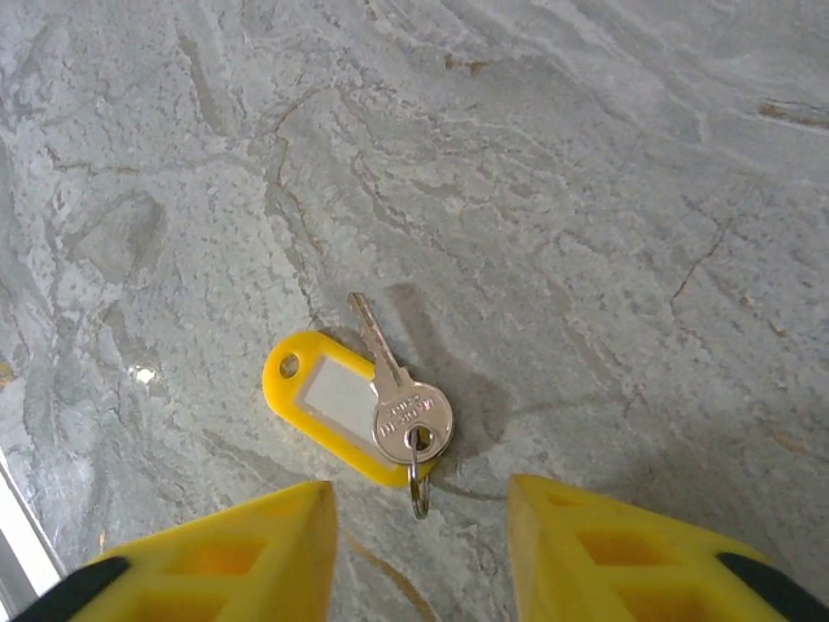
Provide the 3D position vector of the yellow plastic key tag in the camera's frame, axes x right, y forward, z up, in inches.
(-0.9, 4.7, -0.7)
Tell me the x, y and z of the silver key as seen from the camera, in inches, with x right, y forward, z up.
(0.0, 4.4, -0.9)
